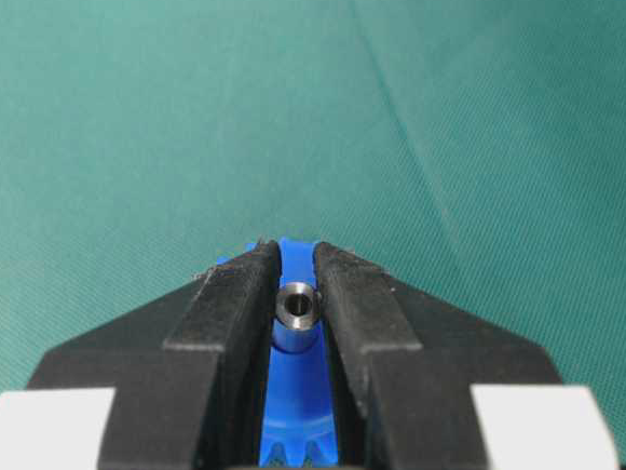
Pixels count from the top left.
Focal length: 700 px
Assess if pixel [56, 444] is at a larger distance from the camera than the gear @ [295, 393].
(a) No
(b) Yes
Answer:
a
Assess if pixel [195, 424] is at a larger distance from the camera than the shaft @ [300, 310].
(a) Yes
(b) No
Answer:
b
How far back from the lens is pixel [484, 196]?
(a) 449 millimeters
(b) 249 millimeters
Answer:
b
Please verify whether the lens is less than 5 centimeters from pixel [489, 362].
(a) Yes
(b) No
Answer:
b
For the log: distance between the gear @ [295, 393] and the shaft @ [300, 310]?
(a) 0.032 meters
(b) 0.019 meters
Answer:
a
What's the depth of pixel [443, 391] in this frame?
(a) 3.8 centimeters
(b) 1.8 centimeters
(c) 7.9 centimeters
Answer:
c
